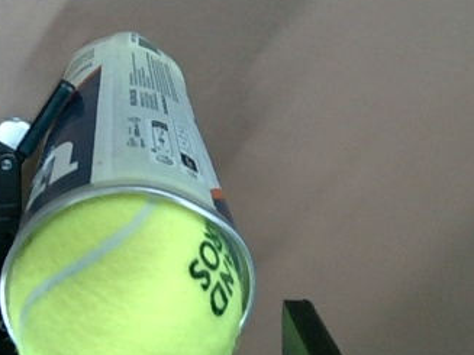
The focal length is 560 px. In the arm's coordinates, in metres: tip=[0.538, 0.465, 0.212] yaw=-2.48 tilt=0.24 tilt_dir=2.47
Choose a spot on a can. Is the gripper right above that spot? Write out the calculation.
Can: pixel (125, 135)
Spot straight below the gripper: (118, 312)
Gap right in the picture ~ 0.004 m
Gap up in the picture ~ 0.040 m
Picture right, in the arm's axes = (cos(yaw), sin(yaw)) = (cos(-2.48), sin(-2.48)) = (-0.789, -0.614)
Picture up, in the arm's axes = (-sin(yaw), cos(yaw)) = (0.614, -0.789)
Move = gap right * picture right + gap up * picture up = 0.004 * (-0.789, -0.614) + 0.040 * (0.614, -0.789) = (0.021, -0.034) m
Target = tip + move = (0.538, 0.465) + (0.021, -0.034) = (0.559, 0.431) m
Length of the move = sqrt(0.021**2 + (-0.034)**2) = 0.040 m
Lined up (within 0.02 m)? 0.040 >= 0.02, so no
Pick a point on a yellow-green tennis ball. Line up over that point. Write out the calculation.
Yellow-green tennis ball: pixel (125, 293)
Spot straight below the gripper: (118, 312)
Gap right in the picture ~ 0.002 m
Gap up in the picture ~ 0.017 m
Picture right, in the arm's axes = (cos(yaw), sin(yaw)) = (cos(-2.48), sin(-2.48)) = (-0.789, -0.614)
Picture up, in the arm's axes = (-sin(yaw), cos(yaw)) = (0.614, -0.789)
Move = gap right * picture right + gap up * picture up = 0.002 * (-0.789, -0.614) + 0.017 * (0.614, -0.789) = (0.009, -0.015) m
Target = tip + move = (0.538, 0.465) + (0.009, -0.015) = (0.547, 0.450) m
Length of the move = sqrt(0.009**2 + (-0.015)**2) = 0.017 m
Lined up before moving (within 0.02 m)? 0.017 < 0.02, so yes
